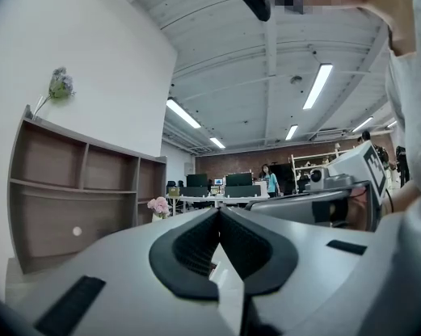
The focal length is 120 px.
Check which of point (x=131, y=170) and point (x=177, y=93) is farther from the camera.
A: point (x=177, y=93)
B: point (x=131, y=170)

A

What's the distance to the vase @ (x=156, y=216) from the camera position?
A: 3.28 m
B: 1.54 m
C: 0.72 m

C

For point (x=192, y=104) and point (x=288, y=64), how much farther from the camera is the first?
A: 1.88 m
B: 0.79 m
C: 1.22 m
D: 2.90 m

C

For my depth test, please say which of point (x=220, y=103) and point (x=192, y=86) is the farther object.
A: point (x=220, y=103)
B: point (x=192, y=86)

A

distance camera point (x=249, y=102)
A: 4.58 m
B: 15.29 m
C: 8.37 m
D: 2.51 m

D

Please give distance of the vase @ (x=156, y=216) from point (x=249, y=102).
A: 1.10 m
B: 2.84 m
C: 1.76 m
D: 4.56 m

B

